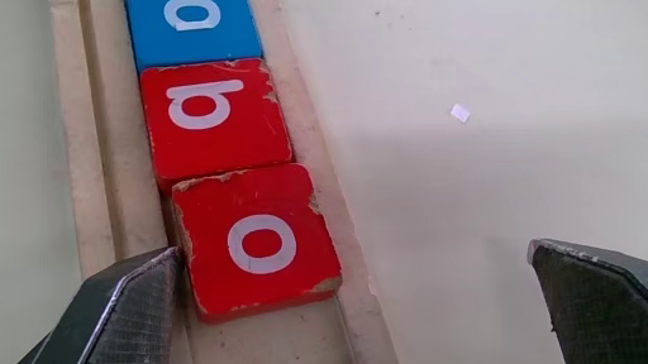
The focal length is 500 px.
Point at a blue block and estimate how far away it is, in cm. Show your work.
Pixel: (205, 1)
Edges: (131, 22), (250, 8)
Apparent size = √((250 - 131)² + (22 - 8)²) = 120 px
Actual size ≈ 3.2 cm
Distance from the camera = focal length · actual size / apparent size = 500 · 3.2 / 120 = 13.3 cm
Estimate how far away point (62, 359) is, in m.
0.06
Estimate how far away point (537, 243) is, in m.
0.10
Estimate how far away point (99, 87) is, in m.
0.12
